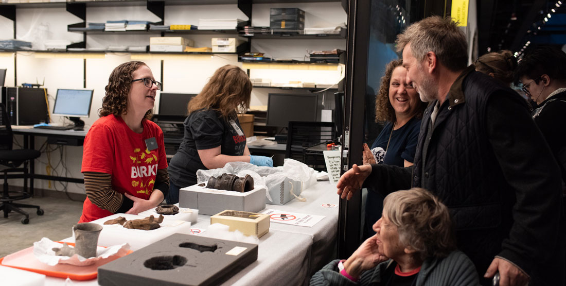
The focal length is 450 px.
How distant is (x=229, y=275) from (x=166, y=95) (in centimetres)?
441

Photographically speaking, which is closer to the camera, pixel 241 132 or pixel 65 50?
pixel 241 132

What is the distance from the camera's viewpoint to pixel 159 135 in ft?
7.01

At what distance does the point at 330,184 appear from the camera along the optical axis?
2.70 meters

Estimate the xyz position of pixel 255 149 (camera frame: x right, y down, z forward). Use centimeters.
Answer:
(-27, 6, 437)

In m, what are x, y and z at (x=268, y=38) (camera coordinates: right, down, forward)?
(-0.17, -1.22, 5.22)

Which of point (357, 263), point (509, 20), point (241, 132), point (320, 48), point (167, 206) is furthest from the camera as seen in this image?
point (509, 20)

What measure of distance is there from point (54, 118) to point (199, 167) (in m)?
4.18

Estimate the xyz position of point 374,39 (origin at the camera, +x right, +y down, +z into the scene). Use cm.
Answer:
(38, -42, 184)

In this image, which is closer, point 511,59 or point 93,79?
point 511,59

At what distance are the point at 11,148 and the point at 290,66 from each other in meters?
3.22

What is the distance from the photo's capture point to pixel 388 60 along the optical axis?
2.13 metres

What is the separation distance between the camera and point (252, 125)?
16.9 feet

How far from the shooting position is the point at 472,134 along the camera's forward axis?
4.07 feet

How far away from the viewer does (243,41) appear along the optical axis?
5.18m

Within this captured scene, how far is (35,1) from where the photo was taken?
5730mm

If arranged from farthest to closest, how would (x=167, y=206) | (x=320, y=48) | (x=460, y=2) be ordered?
(x=320, y=48), (x=460, y=2), (x=167, y=206)

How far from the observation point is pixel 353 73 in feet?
5.54

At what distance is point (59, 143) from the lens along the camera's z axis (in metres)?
4.93

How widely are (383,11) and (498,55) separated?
31.4 inches

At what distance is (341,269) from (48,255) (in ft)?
2.81

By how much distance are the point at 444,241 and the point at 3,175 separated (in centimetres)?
550

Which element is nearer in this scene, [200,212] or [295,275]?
[295,275]
